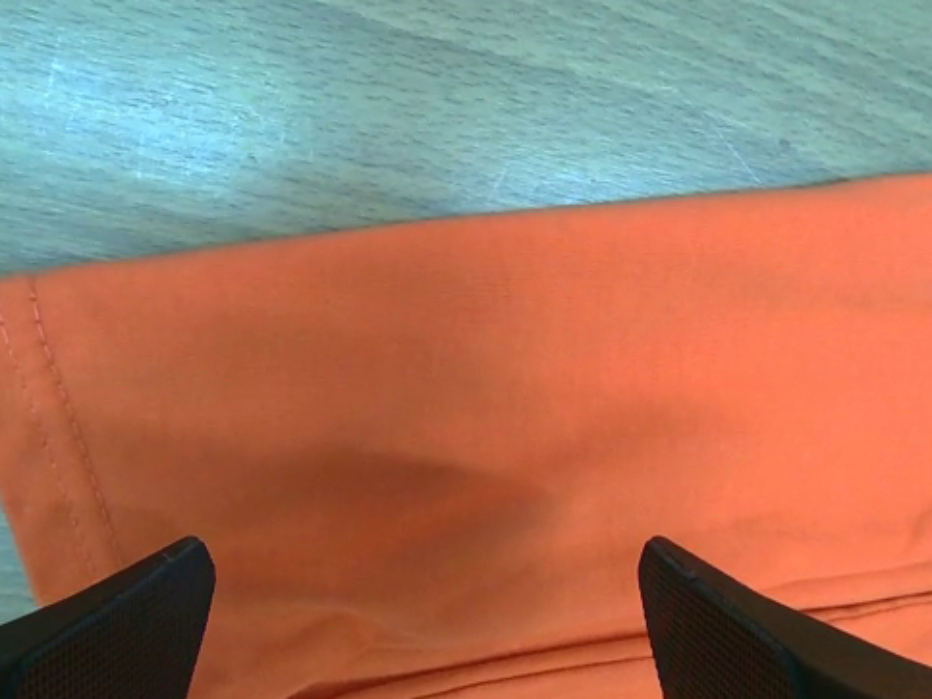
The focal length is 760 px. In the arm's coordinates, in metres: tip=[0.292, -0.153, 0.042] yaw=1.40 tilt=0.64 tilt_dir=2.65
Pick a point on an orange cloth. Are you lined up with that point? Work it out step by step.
Orange cloth: at (423, 433)
Spot straight below the gripper: (399, 513)
Offset right in the image ~ 0.006 m
Offset up in the image ~ 0.018 m
Image right, in the arm's axes = (cos(yaw), sin(yaw)) = (cos(1.40), sin(1.40)) = (0.170, 0.985)
Image up, in the arm's axes = (-sin(yaw), cos(yaw)) = (-0.985, 0.170)
Move = offset right * image right + offset up * image up = 0.006 * (0.170, 0.985) + 0.018 * (-0.985, 0.170) = (-0.017, 0.009) m
Target = tip + move = (0.292, -0.153) + (-0.017, 0.009) = (0.275, -0.144) m
Length of the move = sqrt((-0.017)**2 + 0.009**2) = 0.019 m
Lined up (within 0.02 m)? 0.019 < 0.02, so yes
